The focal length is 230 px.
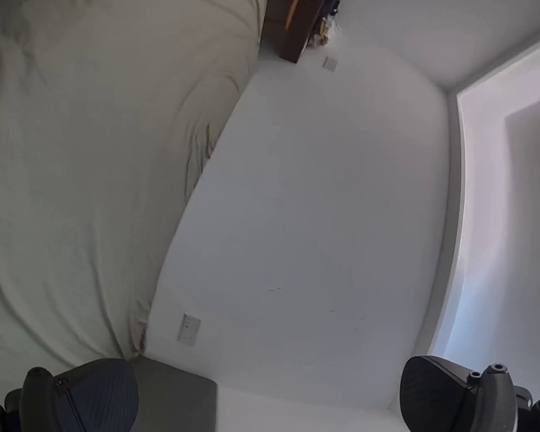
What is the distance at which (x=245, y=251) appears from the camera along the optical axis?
130.9cm

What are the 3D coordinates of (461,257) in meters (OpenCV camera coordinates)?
(1.557, 0.286, 1.458)

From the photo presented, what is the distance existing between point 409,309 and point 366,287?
1.496 feet

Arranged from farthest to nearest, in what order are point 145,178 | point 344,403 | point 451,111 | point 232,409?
point 451,111 > point 344,403 > point 232,409 > point 145,178

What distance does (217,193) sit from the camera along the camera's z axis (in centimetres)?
133.8

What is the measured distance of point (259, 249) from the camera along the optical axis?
4.347 feet

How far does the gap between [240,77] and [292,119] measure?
1.468ft

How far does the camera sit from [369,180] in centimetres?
154.1

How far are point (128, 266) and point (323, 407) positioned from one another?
4.820 feet

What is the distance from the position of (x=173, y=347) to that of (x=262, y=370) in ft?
1.804

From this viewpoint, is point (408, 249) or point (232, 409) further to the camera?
point (408, 249)

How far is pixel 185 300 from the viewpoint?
1198 millimetres

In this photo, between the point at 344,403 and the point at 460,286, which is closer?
the point at 344,403

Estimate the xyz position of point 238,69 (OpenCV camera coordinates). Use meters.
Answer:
(-0.172, -0.807, 1.123)

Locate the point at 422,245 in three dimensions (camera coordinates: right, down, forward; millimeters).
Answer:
(1175, 193, 1546)

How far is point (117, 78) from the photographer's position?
35.9cm

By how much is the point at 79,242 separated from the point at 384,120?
6.657 ft

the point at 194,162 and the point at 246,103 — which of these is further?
the point at 246,103

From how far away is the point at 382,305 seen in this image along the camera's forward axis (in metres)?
1.397

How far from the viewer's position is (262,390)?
116.0 cm

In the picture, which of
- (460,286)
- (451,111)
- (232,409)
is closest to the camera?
(232,409)

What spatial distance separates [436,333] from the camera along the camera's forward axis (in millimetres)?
1274

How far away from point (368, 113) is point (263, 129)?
2.886 ft
